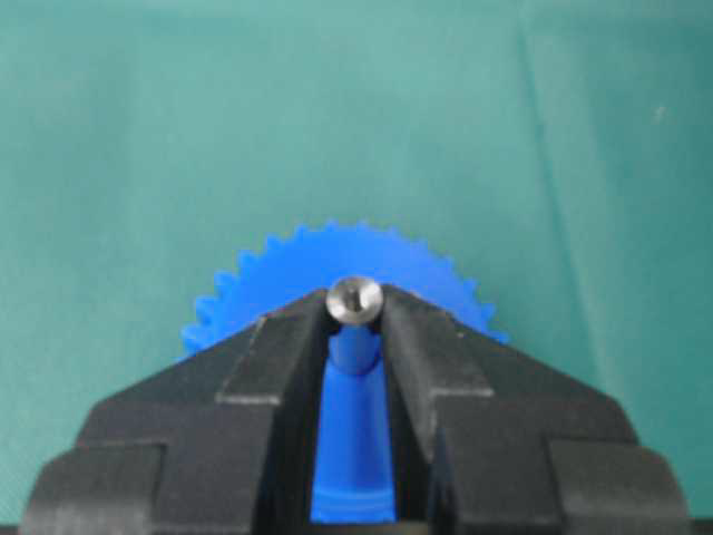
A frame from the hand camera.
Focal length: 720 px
### Point x=31, y=341 or point x=416, y=134, farther from camera?
Point x=416, y=134 sits farther back.

### Depth of point x=128, y=221 from the viewer?
I'd say 22.5 cm.

### Camera-to-point x=654, y=370 range?
About 22.0 cm from the camera.

### i need the depth for point x=240, y=115
Close to 24.4 cm.

### How much distance separates the camera from point x=221, y=210?
The depth is 22.9 cm.

### Tell me the distance from the viewpoint to point x=626, y=166.
It's roughly 24.9 cm from the lens.

### How far is point x=416, y=134 located from point x=221, y=210?
7.1 cm or so.

